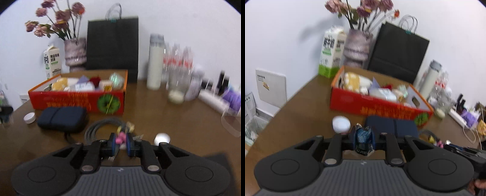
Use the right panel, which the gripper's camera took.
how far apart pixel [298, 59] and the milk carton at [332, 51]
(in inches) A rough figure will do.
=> approximately 15in
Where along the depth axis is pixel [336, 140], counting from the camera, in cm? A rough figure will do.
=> approximately 9cm
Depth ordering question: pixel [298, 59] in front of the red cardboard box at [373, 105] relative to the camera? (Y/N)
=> N
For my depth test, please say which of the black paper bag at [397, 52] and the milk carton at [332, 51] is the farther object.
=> the black paper bag
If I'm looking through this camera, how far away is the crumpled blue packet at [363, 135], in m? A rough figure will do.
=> approximately 0.12m
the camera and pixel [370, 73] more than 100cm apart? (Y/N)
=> N
